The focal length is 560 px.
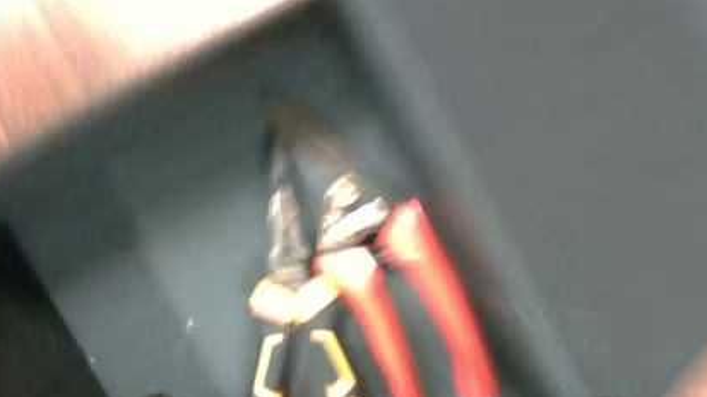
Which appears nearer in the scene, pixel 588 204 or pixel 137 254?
pixel 588 204

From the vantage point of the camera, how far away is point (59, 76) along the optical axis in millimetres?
264

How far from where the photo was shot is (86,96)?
0.265 m

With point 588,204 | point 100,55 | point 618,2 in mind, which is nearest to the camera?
point 588,204

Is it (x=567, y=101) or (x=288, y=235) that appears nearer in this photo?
(x=567, y=101)

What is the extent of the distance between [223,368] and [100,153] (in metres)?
0.115

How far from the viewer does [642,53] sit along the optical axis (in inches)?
9.51

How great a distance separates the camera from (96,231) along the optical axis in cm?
26.5

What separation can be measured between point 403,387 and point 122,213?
0.502ft

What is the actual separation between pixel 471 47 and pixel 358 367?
148mm

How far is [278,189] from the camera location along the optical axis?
0.253 m

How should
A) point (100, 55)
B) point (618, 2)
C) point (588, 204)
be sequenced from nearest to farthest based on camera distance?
point (588, 204) → point (618, 2) → point (100, 55)

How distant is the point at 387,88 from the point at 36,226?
0.596 ft

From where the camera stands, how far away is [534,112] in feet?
0.673

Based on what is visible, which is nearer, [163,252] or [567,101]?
[567,101]

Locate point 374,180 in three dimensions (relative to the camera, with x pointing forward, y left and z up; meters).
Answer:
(0.262, -0.010, 0.008)

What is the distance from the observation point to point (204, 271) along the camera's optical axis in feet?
0.871

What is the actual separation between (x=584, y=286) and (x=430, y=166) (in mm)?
73

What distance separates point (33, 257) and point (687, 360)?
11.42 inches

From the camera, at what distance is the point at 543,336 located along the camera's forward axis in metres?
0.188

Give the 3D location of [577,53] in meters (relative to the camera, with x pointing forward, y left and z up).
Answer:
(0.222, -0.091, 0.059)

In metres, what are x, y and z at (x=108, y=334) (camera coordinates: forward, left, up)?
(0.266, 0.115, -0.064)

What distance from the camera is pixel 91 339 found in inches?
10.47
